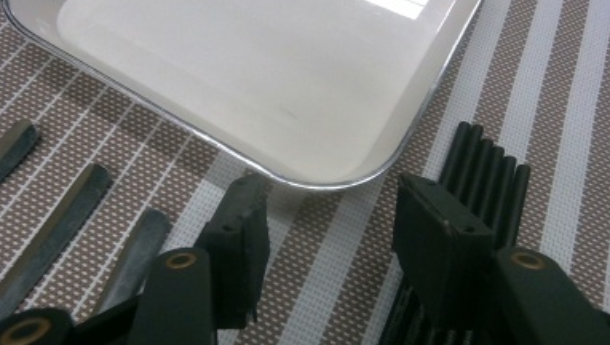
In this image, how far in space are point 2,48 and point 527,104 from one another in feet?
0.675

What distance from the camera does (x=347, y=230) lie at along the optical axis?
11.5 cm

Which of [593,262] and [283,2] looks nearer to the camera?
[593,262]

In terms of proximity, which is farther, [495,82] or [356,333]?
[495,82]

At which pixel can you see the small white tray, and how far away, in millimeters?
(265, 72), 135 millimeters

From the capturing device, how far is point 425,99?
0.130m

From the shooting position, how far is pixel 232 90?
13.1 cm

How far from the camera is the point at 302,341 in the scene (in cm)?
10.2

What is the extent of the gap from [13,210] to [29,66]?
2.21 inches

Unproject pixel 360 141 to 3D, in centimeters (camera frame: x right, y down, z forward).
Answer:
(2.0, -1.1, 12.7)

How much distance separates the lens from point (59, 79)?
0.127 m

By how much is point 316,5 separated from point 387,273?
4.45 inches

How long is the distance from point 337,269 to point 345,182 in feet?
0.093

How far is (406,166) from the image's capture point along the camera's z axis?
12.5 cm

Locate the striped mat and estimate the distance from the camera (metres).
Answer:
[575,104], 0.142 metres

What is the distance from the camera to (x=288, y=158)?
4.83 inches

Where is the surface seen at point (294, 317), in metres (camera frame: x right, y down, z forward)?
(-0.003, 0.044, 0.104)

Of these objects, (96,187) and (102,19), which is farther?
(102,19)

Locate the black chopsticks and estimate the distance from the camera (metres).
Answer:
(486,171), 0.125 metres

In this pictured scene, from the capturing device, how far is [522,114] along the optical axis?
13.9 cm
